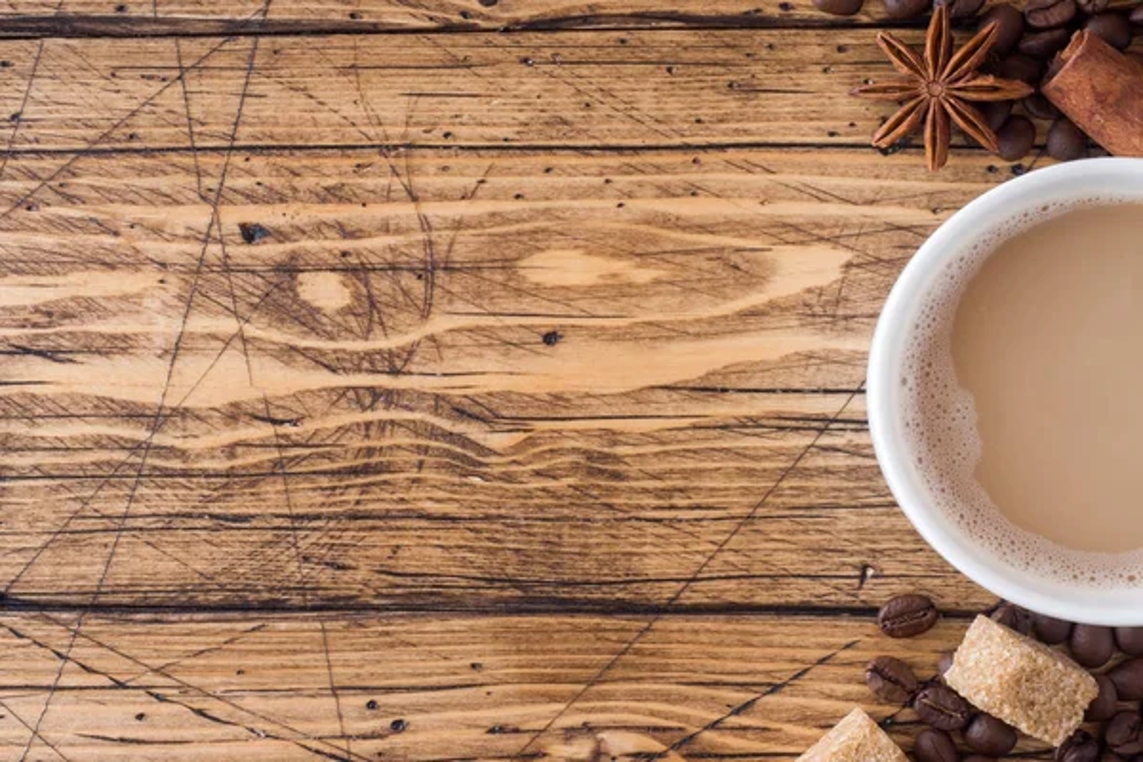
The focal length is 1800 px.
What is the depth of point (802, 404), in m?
0.318
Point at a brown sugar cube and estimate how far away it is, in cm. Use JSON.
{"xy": [1022, 681], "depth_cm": 30.5}
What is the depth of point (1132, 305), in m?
0.302
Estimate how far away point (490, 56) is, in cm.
31.9
